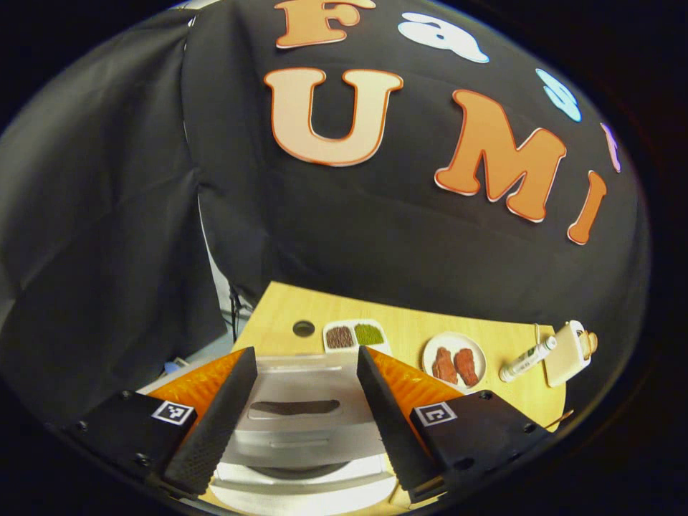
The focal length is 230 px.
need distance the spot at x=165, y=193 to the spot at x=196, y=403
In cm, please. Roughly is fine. 71 cm
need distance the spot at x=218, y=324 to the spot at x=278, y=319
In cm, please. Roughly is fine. 73 cm
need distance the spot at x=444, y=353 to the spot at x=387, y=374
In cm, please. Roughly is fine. 54 cm
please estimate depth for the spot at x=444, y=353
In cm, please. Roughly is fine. 53 cm
